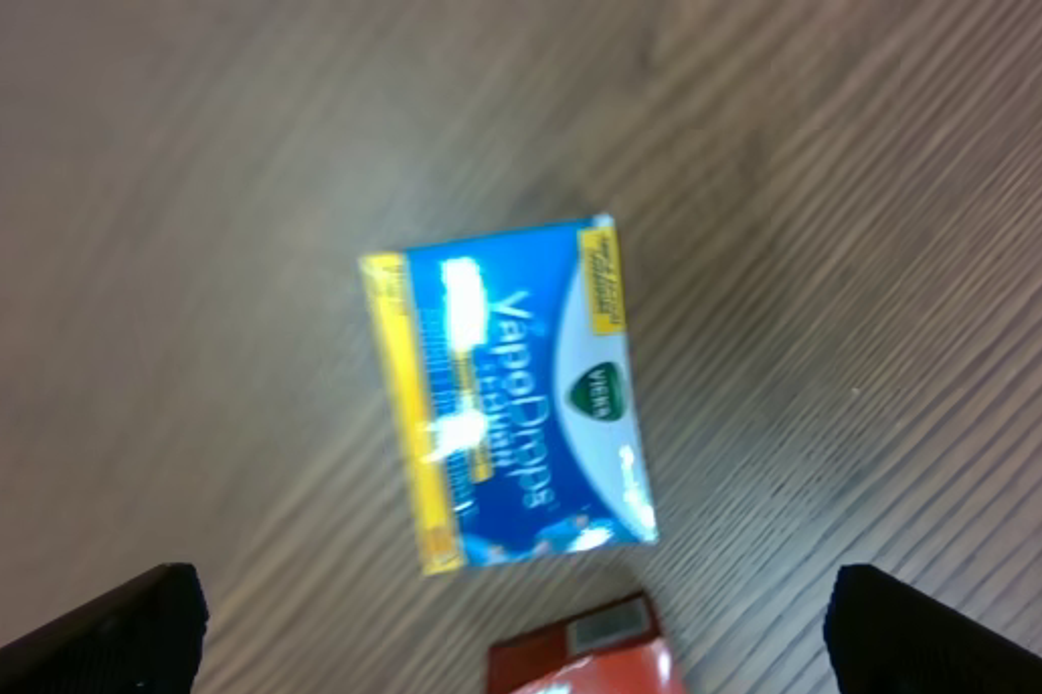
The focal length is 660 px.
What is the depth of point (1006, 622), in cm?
25.8
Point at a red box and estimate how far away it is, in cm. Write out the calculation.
Position in the image: (581, 674)
Opposite edges: (490, 660), (670, 660)
Apparent size = 670 - 490 = 180 px
Real size ≈ 7.0 cm
Depth = focal length * real size / apparent size = 660 * 7.0 / 180 = 25.7 cm
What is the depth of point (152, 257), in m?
0.248
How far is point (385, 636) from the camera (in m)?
0.268
